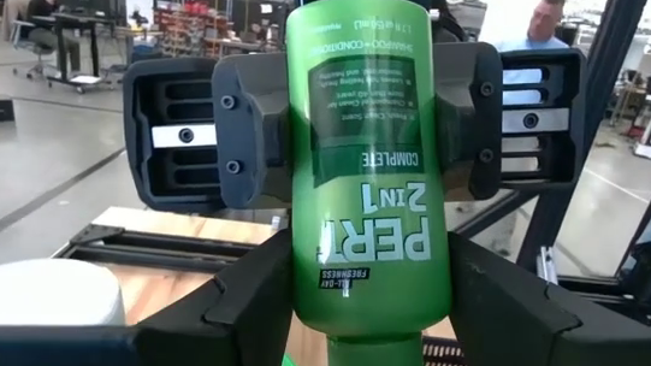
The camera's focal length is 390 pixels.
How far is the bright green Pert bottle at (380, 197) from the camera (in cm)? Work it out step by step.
Physical size: about 3.7 cm
Edge pixels: (292, 200), (443, 196)
Size in the image = sqrt((443 - 292)^2 + (200 - 196)^2) = 151 px
Depth = focal length * physical size / size in the image = 390 * 3.7 / 151 = 9.6 cm
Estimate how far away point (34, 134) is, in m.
3.813
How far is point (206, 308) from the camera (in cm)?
6.4
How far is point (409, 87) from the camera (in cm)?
9.6
